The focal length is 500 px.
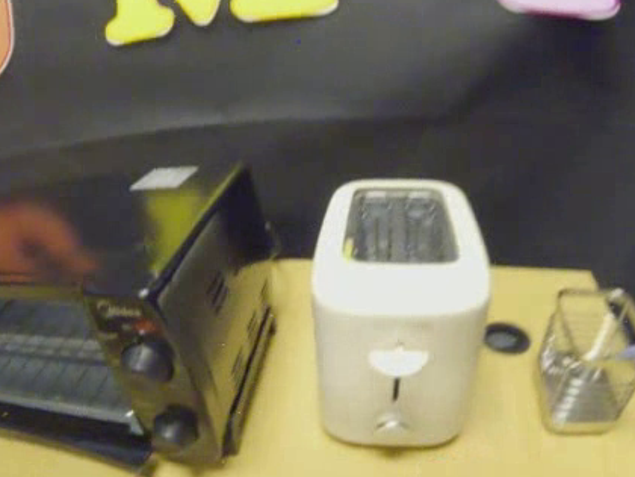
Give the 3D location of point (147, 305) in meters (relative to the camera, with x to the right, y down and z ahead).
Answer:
(-0.096, 0.041, 0.261)

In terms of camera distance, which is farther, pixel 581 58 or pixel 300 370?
pixel 581 58

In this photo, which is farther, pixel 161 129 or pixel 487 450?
pixel 161 129

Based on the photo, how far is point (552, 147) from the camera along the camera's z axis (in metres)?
0.623

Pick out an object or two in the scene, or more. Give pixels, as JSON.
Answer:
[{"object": "black electric oven", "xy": [86, 329]}]

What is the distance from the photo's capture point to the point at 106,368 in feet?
1.335

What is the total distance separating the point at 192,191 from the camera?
38.8cm

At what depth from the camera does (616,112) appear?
0.577m

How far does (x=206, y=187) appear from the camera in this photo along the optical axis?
0.395 meters

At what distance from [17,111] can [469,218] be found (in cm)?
74.9

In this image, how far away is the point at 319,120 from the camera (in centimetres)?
66.7

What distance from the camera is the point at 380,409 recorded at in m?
0.327

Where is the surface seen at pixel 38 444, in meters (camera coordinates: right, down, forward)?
(-0.258, 0.210, 0.359)

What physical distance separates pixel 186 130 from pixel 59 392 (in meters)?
0.473

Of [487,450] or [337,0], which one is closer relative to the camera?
[487,450]

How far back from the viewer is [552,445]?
1.096 feet

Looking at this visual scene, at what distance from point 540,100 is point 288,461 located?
58.7cm

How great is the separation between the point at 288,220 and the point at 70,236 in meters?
0.433
